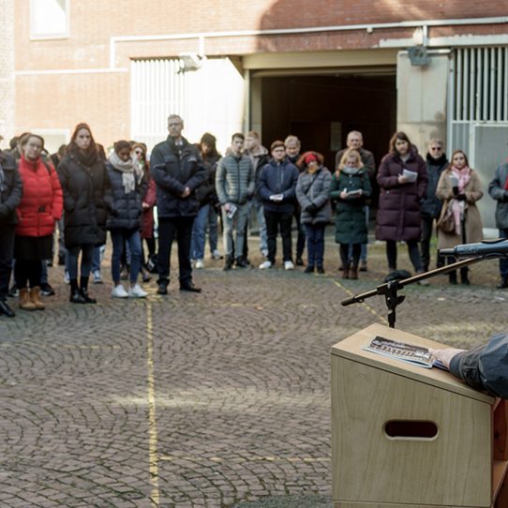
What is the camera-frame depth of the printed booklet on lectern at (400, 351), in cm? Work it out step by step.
Edge pixels: (365, 346), (447, 370)
Physical size across the view: about 25.6 cm
Size in the image = sqrt((447 - 365)^2 + (370 - 346)^2) = 85 px
Focal length: about 1070 px
Distance = focal length * physical size / size in the image = 1070 * 25.6 / 85 = 322.3 cm
